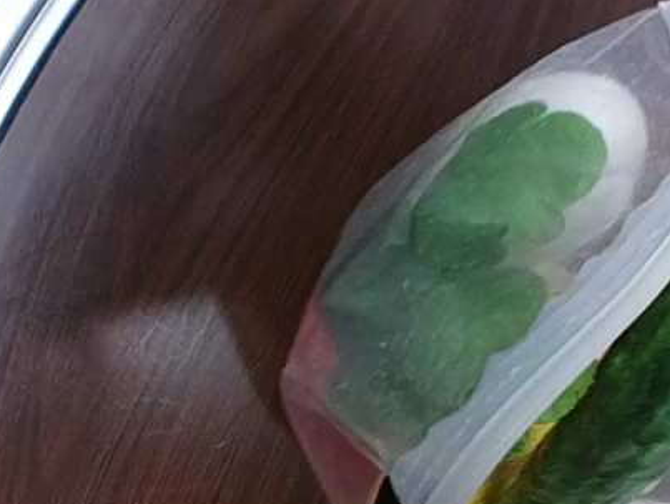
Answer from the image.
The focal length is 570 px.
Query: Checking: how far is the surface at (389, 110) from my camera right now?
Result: ~12.1 in.
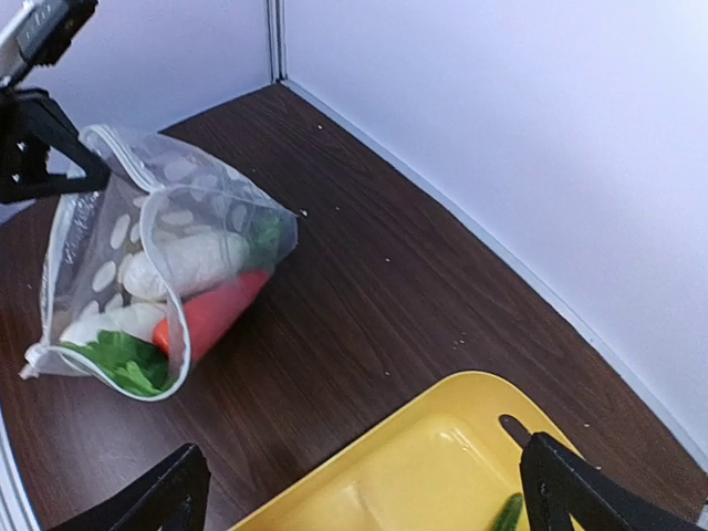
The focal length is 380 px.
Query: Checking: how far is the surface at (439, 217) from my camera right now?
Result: ~21.6 in.
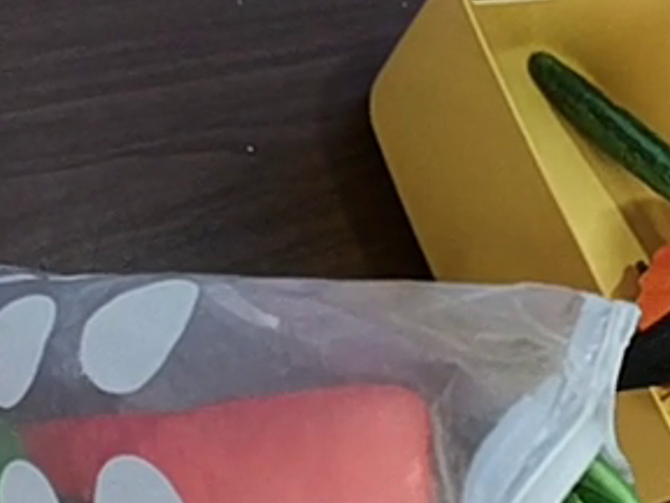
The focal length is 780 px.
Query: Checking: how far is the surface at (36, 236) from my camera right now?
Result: ~12.5 in.
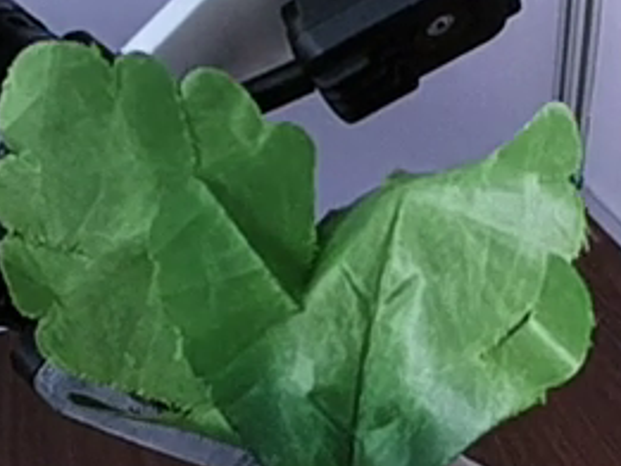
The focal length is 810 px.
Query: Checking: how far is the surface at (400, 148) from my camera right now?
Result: ~31.0 in.
